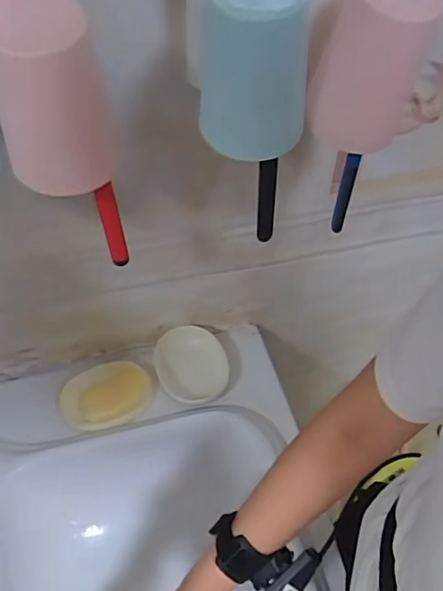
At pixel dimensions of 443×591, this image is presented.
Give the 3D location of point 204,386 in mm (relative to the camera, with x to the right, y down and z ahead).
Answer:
(-25, 135, 785)

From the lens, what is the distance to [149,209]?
23.79 inches

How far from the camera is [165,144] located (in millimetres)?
564

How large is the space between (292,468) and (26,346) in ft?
1.44

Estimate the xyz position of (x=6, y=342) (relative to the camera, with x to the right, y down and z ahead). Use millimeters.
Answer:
(-279, 63, 709)

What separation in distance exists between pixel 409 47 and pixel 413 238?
0.40 meters

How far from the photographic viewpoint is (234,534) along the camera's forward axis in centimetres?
44.8

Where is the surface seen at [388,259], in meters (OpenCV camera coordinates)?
(0.237, -0.051, 0.766)

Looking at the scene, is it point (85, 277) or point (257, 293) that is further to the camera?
point (257, 293)

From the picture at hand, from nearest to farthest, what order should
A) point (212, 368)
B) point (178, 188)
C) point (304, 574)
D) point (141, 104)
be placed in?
point (304, 574) < point (141, 104) < point (178, 188) < point (212, 368)

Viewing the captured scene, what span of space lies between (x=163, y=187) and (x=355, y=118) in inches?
9.53

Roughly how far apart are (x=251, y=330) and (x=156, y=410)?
0.19 m

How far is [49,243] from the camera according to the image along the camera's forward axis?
1.976 ft

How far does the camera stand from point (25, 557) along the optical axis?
60.7cm

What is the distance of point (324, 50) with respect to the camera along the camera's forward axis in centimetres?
40.5

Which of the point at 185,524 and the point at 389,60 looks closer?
the point at 389,60

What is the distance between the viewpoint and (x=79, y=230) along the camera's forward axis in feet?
1.97

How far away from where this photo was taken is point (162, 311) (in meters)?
0.74

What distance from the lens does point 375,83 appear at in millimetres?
401

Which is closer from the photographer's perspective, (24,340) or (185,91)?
(185,91)

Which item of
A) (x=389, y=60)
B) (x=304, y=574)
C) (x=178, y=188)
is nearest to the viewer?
(x=389, y=60)

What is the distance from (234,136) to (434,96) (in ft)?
1.02

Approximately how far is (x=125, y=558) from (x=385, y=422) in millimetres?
435
